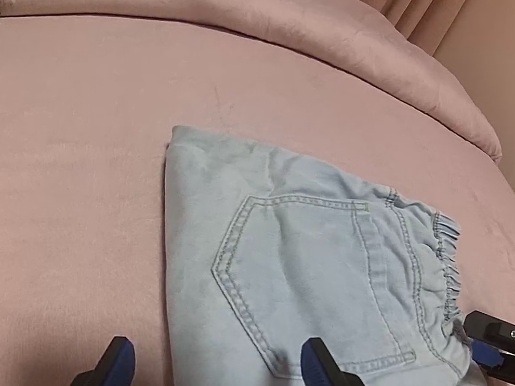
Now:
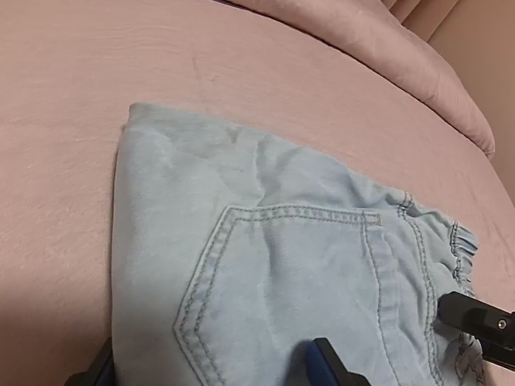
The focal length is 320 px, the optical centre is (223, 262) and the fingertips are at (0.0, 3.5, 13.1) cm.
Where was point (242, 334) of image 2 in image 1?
[259, 276]
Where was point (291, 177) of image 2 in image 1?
[292, 176]
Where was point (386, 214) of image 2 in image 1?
[373, 204]
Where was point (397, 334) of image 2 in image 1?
[387, 294]
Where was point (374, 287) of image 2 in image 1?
[363, 255]
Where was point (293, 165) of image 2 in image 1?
[294, 168]
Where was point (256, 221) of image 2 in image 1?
[269, 205]
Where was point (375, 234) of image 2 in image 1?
[363, 217]
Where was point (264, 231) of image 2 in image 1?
[274, 211]
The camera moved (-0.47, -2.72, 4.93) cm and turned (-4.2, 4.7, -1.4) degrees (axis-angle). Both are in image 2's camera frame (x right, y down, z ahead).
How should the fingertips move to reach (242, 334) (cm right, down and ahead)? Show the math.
Same point in image 1: (259, 276)
Lens distortion: small
With the camera's turn undone = (259, 276) rotated by (4.2, -4.7, 1.4) degrees = (233, 253)
Parallax in y = 253 - 334 = -81 px
Pixels from centre = 253 - 262 = -9 px
Depth = (focal length * move down - pixels from centre * move ahead) / parallax = (320 * (-2.72) - (-9) * 4.93) / (-81) = (-870.4 - (-44.37)) / (-81) = -826.03 / (-81) = 10.2 cm
Right of the camera = (x - centre x) * depth / focal length = (242 - 223) * 10.2 / 320 = 0.6 cm
Down from the camera = (y - centre y) * depth / focal length = (334 - 262) * 10.2 / 320 = 2.3 cm
From the fingertips = (right, down, depth) - fingertips = (0.6, 2.3, 10.2) - (0.0, 3.5, 13.1) = (0.6, -1.2, -2.9) cm
Between the fingers? no
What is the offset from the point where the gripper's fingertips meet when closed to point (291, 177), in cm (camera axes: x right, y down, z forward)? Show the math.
Same point in image 1: (292, 176)
Lens distortion: small
With the camera's turn undone = (292, 176) rotated by (4.2, -4.7, 1.4) degrees = (269, 153)
Parallax in y = 153 - 177 = -24 px
Pixels from centre = 153 - 262 = -109 px
Depth = (focal length * move down - pixels from centre * move ahead) / parallax = (320 * (-2.72) - (-109) * 4.93) / (-24) = (-870.4 - (-537.37)) / (-24) = -333.03 / (-24) = 13.9 cm
Right of the camera ~ 3.1 cm
Down from the camera ~ -3.8 cm
From the fingertips = (right, down, depth) - fingertips = (3.1, -3.8, 13.9) - (0.0, 3.5, 13.1) = (3.1, -7.3, 0.8) cm
Between the fingers? no
